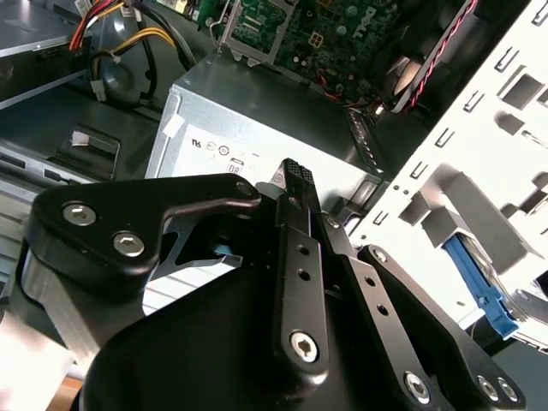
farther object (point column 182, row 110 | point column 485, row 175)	Point column 485, row 175.
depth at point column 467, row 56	0.170 m.
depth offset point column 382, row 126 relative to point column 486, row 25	0.117 m.
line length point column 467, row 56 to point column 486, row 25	0.015 m.
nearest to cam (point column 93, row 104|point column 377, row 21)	Point column 377, row 21.
